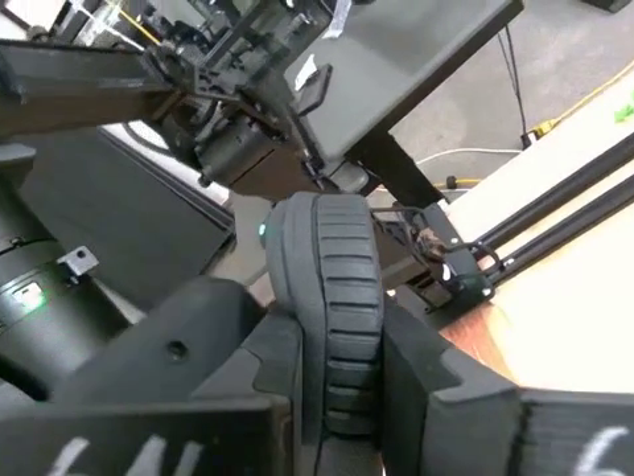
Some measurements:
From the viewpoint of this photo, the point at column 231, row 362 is 0.068 m away.
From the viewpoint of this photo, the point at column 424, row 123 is 2.409 m away.
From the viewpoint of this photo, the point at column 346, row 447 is 0.087 m away.
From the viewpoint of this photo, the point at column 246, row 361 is 0.069 m away.
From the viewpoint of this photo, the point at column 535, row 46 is 2.119 m away.
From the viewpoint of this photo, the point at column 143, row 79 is 0.266 m away.
